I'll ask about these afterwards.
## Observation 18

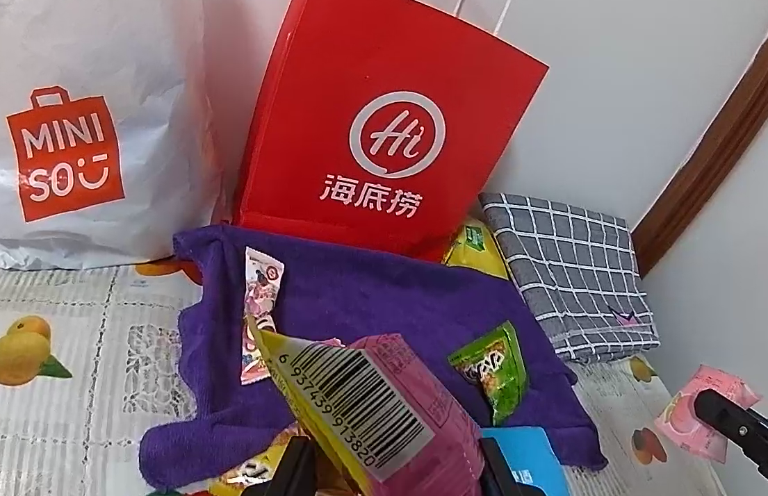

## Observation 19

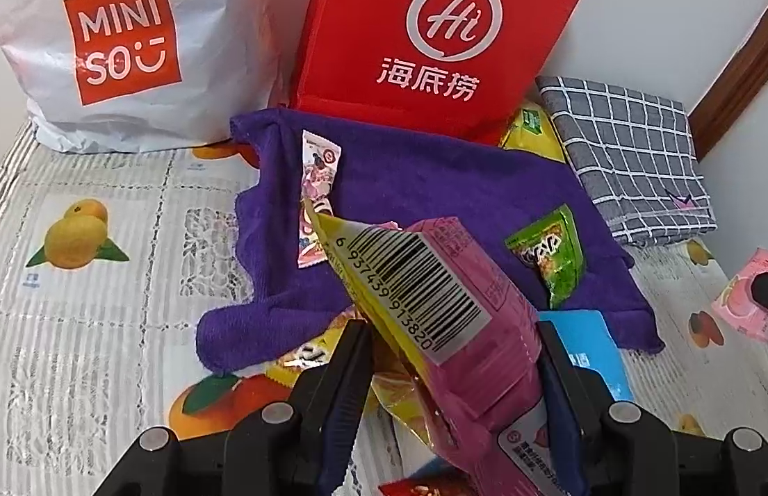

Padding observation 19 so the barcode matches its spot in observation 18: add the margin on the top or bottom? top
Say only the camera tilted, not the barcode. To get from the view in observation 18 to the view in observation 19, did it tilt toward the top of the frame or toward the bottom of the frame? toward the bottom of the frame
